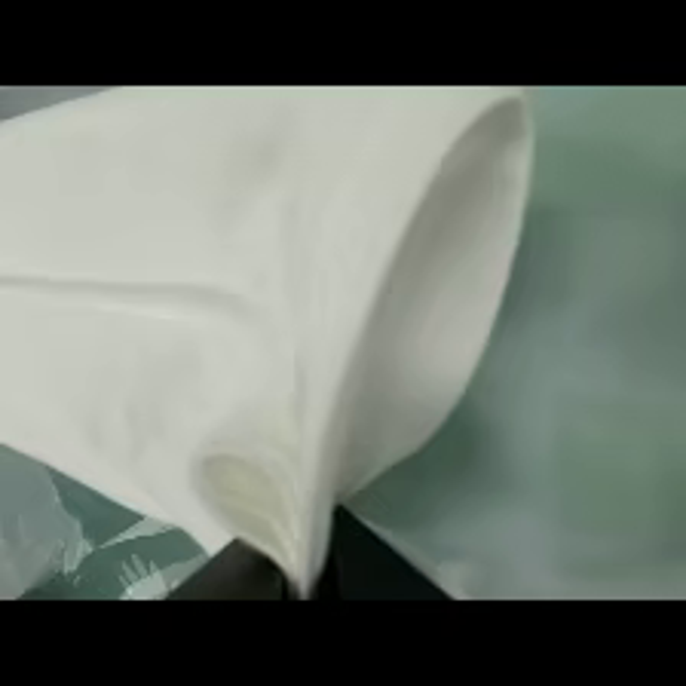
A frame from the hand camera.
Work out how far the point at <369, 565> is from the camera's viewpoint.
14.8 cm.
Looking at this photo, what's the depth of the point at <359, 543>?
16.1 cm.
Please estimate how far the point at <359, 543> lies from the point at <369, 565>.
1.3 cm.
